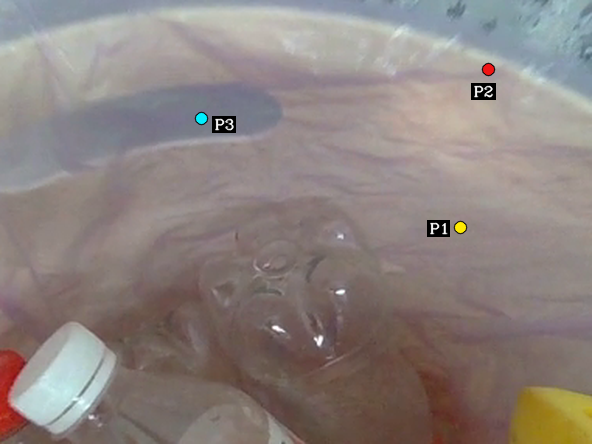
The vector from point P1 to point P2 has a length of 5.3cm.
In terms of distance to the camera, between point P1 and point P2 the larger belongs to point P1.
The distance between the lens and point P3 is 17.2cm.
